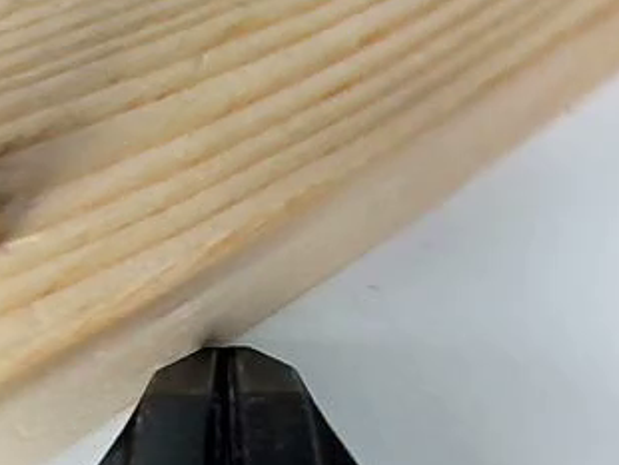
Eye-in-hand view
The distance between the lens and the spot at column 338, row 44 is 10.9 cm.
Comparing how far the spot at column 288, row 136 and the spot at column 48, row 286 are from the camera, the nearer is the spot at column 48, row 286.
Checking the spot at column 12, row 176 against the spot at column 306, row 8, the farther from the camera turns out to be the spot at column 306, row 8.
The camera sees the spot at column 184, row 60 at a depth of 9.6 cm.
